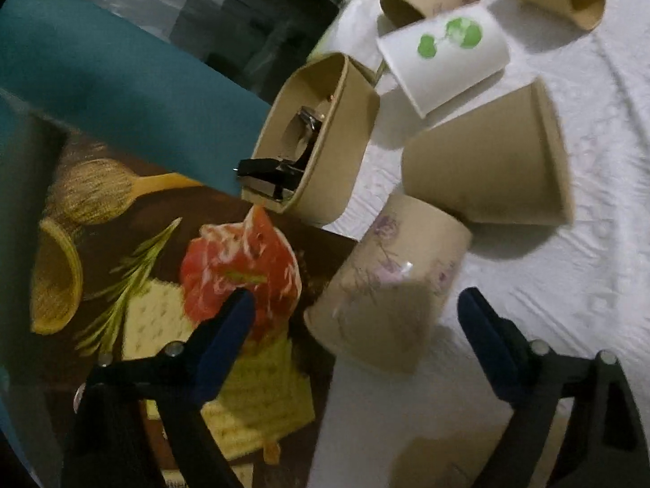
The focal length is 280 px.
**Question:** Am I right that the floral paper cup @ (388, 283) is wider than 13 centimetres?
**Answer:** No.

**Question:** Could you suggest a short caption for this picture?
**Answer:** Paper cups scattered on a table

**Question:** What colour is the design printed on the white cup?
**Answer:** The design on the white cup is green.

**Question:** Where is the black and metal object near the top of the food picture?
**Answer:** It is in the open tan container.

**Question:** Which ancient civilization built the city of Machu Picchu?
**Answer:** Machu Picchu was built by the Inca.

